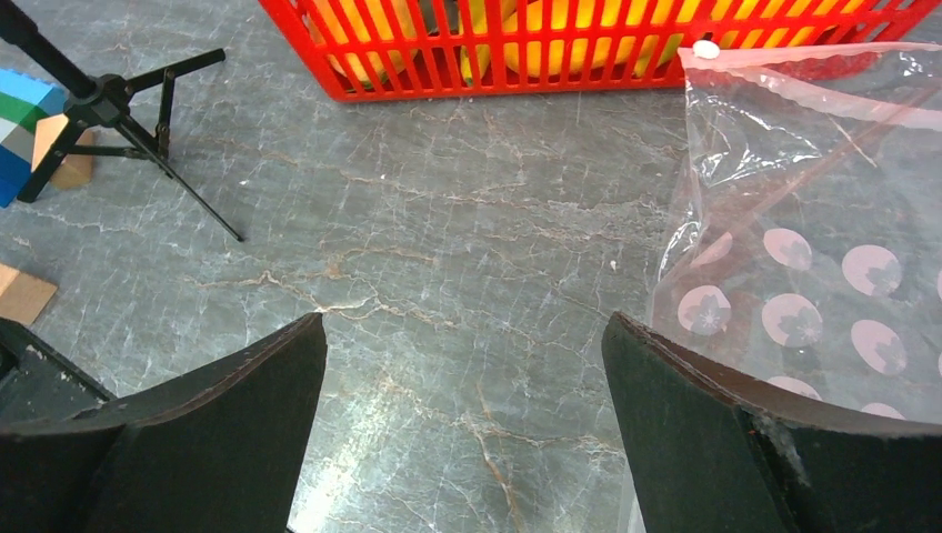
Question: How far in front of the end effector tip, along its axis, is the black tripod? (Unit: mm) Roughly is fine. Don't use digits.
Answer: One hundred ninety millimetres.

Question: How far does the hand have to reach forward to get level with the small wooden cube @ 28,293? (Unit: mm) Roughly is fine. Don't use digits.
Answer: One hundred three millimetres.

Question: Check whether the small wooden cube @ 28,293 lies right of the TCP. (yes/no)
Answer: No.

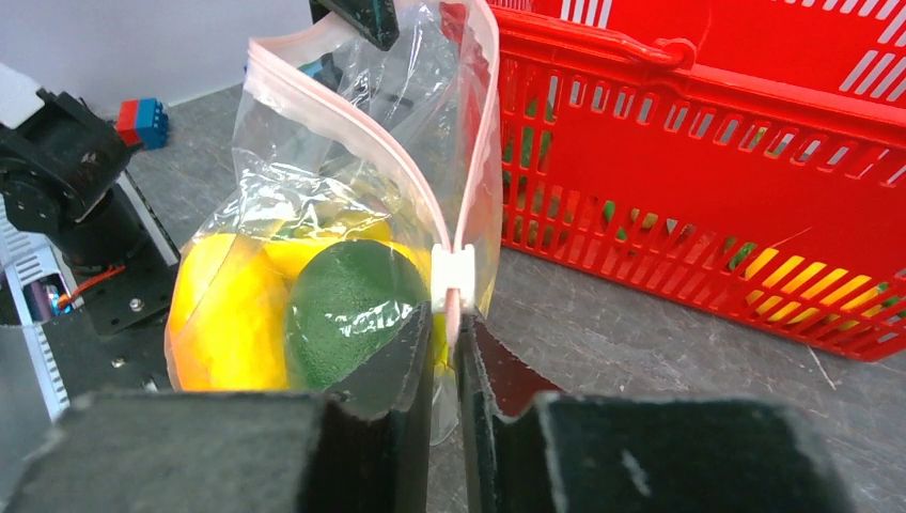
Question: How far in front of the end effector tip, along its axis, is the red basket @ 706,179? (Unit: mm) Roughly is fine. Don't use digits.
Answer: One hundred sixty millimetres.

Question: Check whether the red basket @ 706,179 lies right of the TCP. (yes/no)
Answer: Yes.

